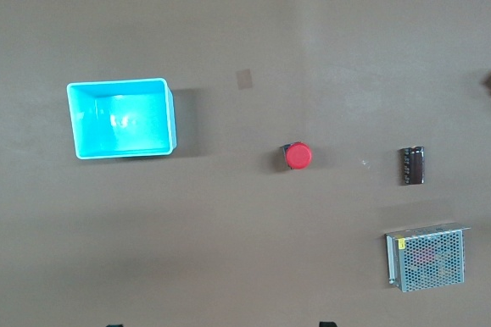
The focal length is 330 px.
[request] In the real world, how wide is the red button (mm)? Tell me briefly.
[reply] Around 39 millimetres across.
[request] The metal power supply at 425,256 less wide than 170 millimetres?
[reply] yep
[request] Estimate the distance between the camera and the red button. In mm, please. Tell me briefly.
[reply] Maybe 485 millimetres.
